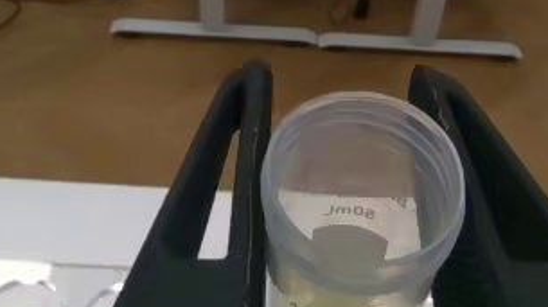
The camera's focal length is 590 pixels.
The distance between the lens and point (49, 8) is 5.8 ft.
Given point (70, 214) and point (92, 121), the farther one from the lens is point (92, 121).
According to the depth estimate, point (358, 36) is 5.5 ft from the camera.
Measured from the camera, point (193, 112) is 4.8 ft away.
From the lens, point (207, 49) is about 5.4 ft away.
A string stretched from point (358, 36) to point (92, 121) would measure 2.5 ft.
